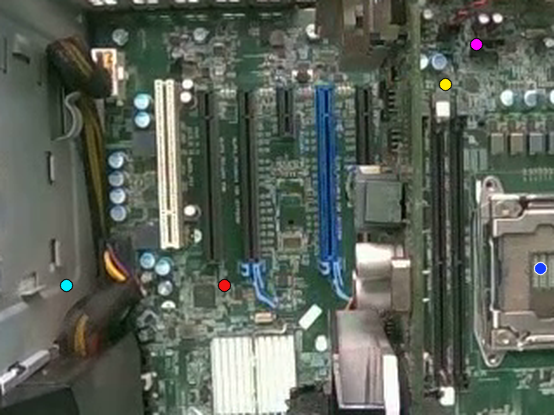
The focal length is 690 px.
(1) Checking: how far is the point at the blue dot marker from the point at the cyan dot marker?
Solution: roughly 24.0 cm
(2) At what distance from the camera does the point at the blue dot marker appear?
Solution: It's 35.7 cm away.
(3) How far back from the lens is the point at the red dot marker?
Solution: About 36.4 cm from the camera.
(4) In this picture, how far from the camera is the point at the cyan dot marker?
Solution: I'd estimate 32.3 cm.
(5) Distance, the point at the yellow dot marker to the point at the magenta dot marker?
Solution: Roughly 2.6 cm.
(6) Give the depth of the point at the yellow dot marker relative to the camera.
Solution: Maybe 35.6 cm.
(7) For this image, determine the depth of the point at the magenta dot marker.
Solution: It's 35.3 cm away.
